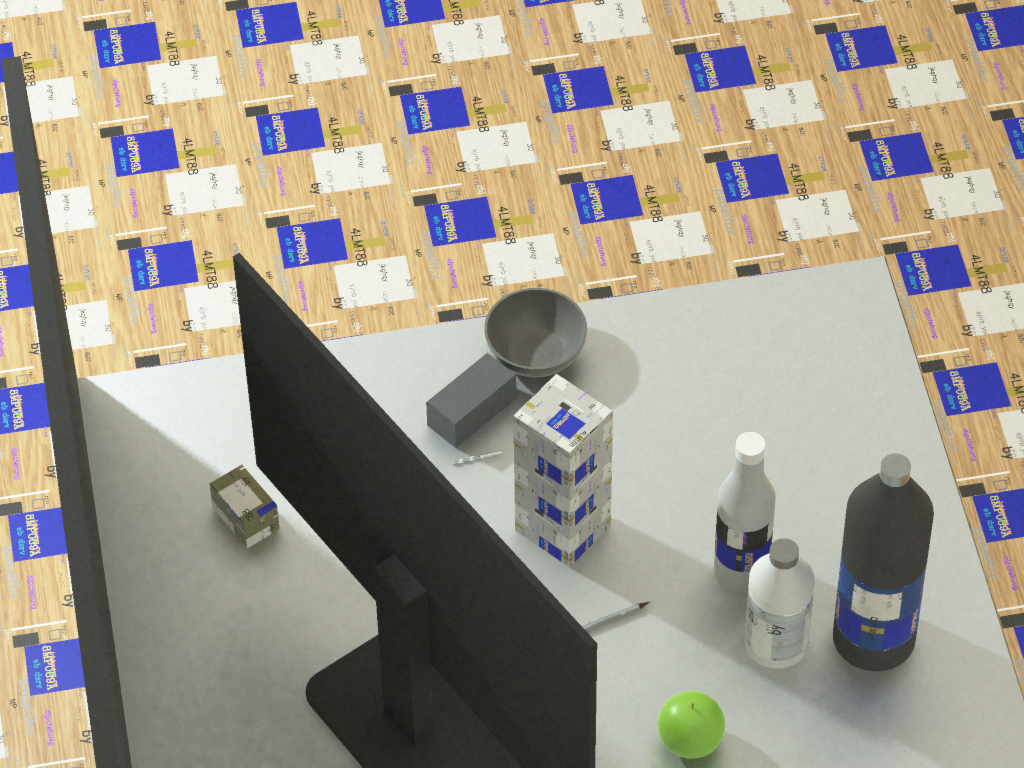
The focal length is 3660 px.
**Question:** what depth is the bottle at [882, 568] at
**Answer:** 3.7 m

**Question:** What's the z-distance of the box at [563, 469] from the camera?
**Answer:** 3.8 m

**Question:** Tell me the distance from the viewpoint to the block at [471, 400].
**Answer:** 4.0 m

